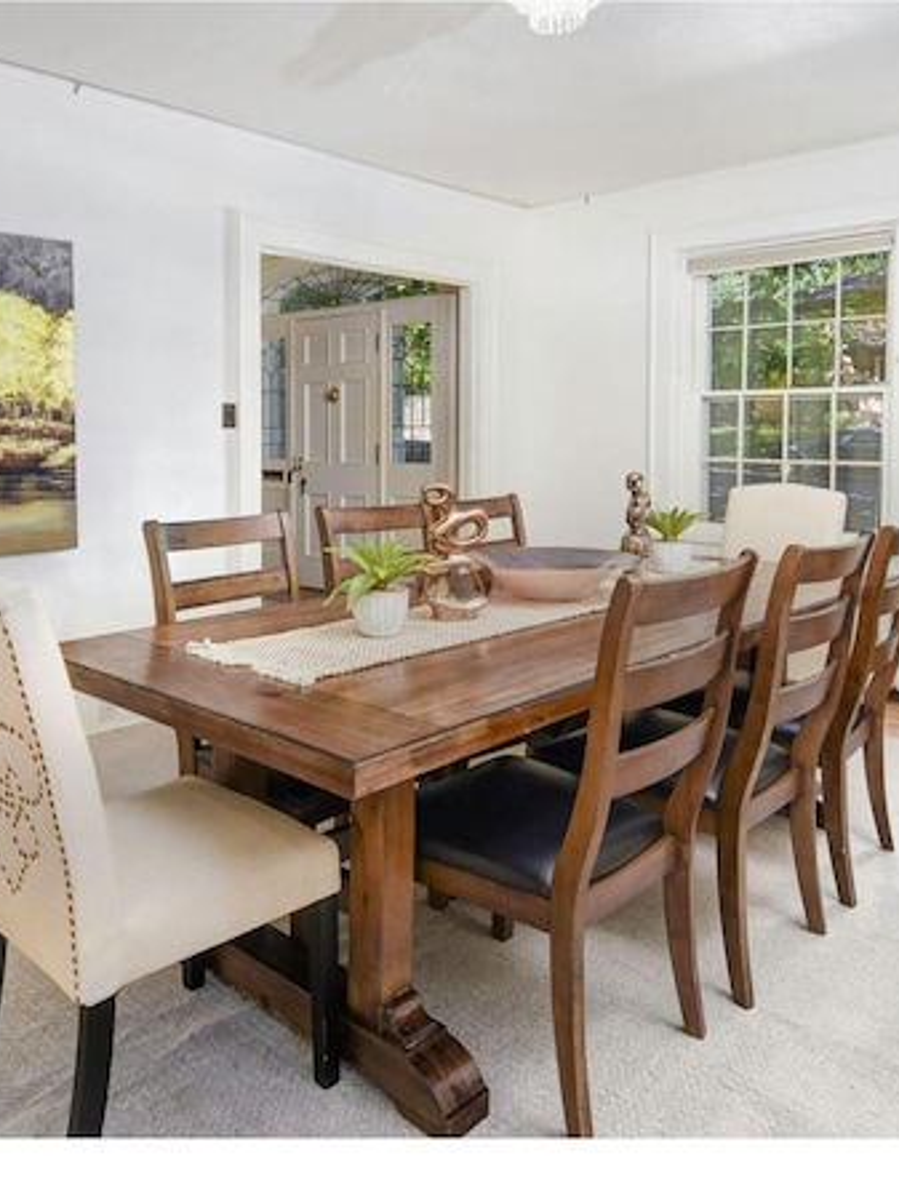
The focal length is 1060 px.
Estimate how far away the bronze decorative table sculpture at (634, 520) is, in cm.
314.3
